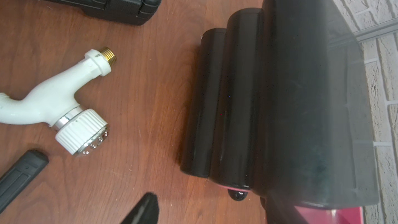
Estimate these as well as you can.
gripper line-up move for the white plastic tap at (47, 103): 144 mm to the left, 6 mm up
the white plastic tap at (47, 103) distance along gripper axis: 77 mm
